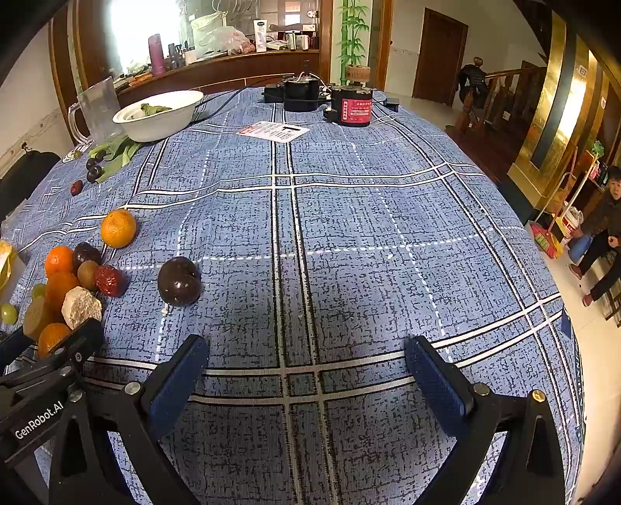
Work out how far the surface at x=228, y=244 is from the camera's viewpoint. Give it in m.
0.153 meters
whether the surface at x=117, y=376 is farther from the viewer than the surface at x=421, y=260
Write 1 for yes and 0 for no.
0
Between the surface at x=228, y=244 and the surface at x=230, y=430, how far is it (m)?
0.113 meters
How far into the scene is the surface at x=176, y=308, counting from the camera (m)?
0.124 meters
